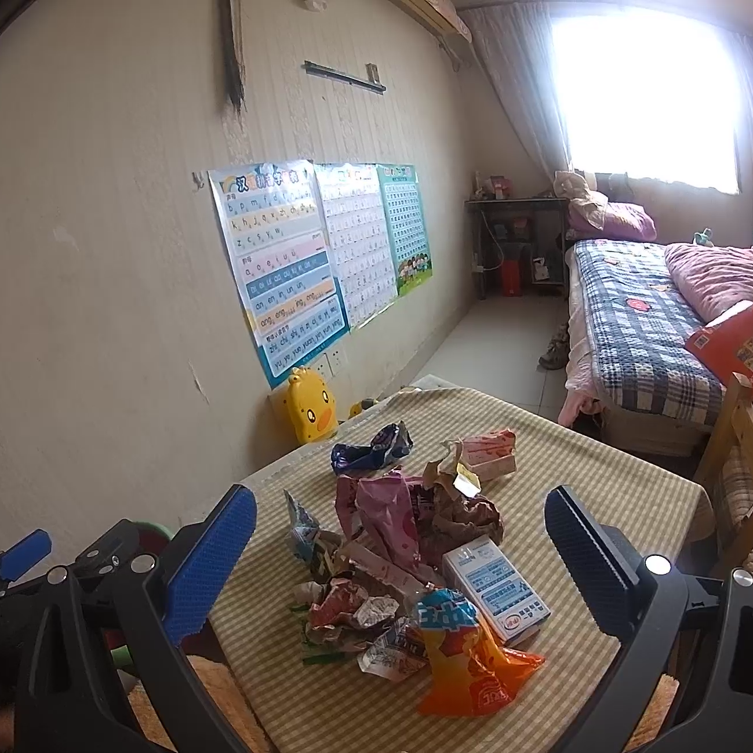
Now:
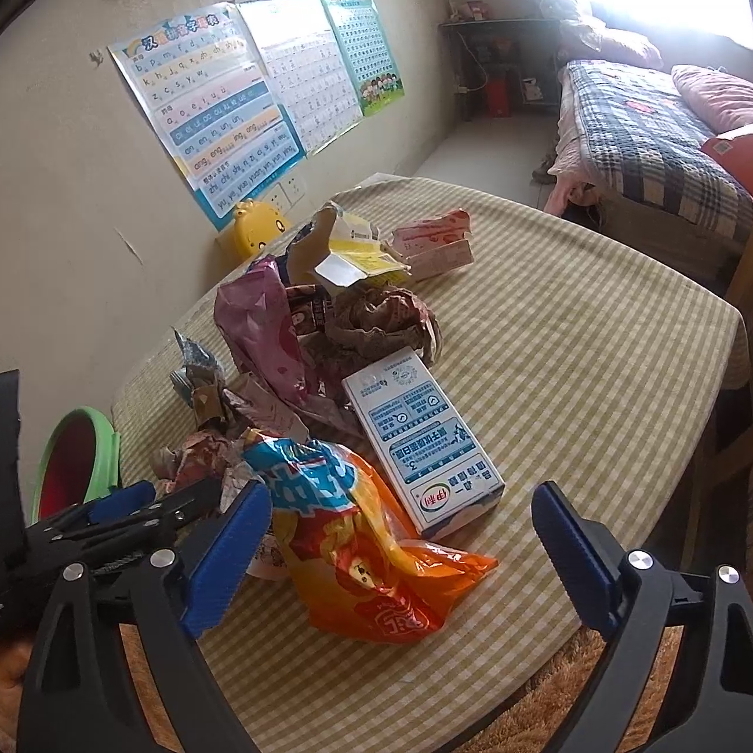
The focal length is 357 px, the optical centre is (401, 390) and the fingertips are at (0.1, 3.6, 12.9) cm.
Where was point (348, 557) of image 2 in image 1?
[473, 653]
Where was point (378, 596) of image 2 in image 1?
[485, 677]
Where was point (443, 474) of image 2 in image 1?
[516, 609]
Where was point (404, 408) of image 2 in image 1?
[488, 573]
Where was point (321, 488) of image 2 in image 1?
[467, 614]
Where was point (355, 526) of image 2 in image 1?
[480, 635]
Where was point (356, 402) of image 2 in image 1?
[456, 569]
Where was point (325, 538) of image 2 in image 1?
[465, 642]
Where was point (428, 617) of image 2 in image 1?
[507, 693]
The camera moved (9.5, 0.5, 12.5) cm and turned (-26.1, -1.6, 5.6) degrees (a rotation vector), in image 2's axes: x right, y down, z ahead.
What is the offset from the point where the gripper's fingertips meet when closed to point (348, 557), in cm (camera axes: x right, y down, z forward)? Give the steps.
In image 1: (473, 653)
Lens distortion: too large to triangulate
Depth ≈ 13.9 cm
Right of the camera ≈ -2.3 cm
Down from the camera ≈ 7.1 cm
Offset = (right, down, depth) - fingertips = (-2.3, 7.1, 13.9) - (0.1, 3.6, 12.9) = (-2.4, 3.5, 1.0) cm
Between the fingers? no
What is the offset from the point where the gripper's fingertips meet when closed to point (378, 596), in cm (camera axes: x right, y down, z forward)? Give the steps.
In image 1: (485, 677)
Lens distortion: too large to triangulate
Depth ≈ 14.2 cm
Right of the camera ≈ -1.1 cm
Down from the camera ≈ 9.3 cm
Offset = (right, down, depth) - fingertips = (-1.1, 9.3, 14.2) - (0.1, 3.6, 12.9) = (-1.2, 5.7, 1.3) cm
Between the fingers? no
